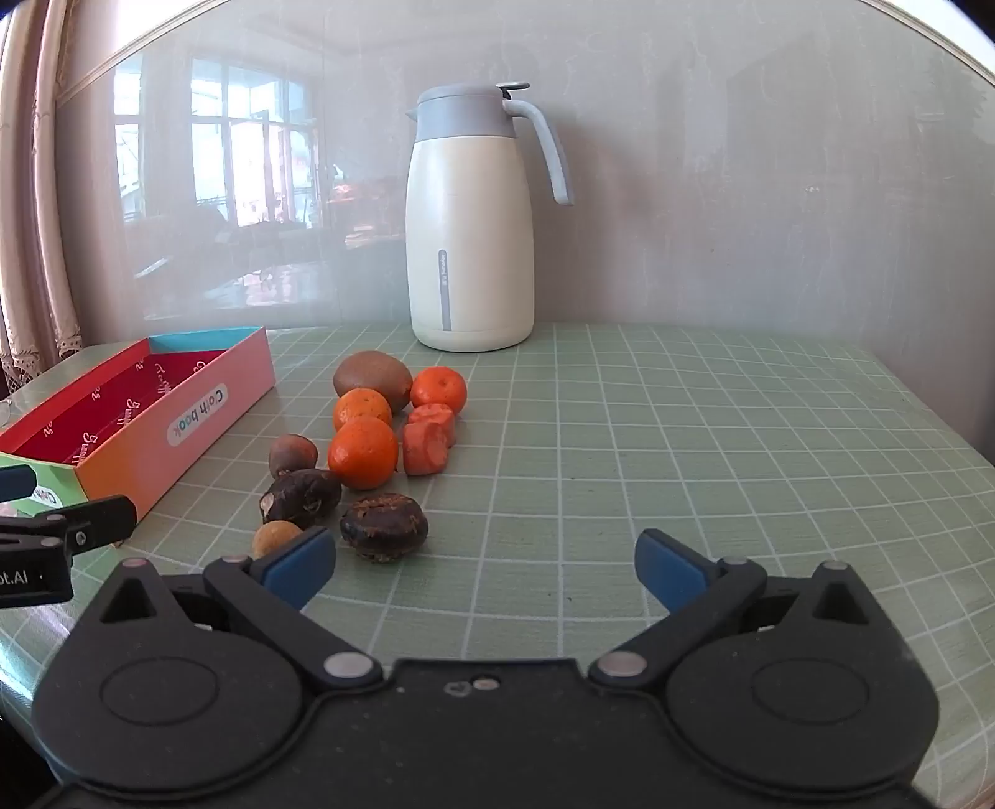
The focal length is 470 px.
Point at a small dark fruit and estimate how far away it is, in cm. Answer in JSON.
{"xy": [385, 526], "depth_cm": 19.4}
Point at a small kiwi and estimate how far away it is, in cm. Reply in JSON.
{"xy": [291, 453], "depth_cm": 24.9}
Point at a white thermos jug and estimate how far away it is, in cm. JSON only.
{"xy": [471, 259], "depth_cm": 40.1}
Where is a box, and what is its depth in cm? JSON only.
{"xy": [125, 428], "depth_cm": 21.3}
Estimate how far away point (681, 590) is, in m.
0.095
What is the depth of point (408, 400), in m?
0.328
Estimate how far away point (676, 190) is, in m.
0.454
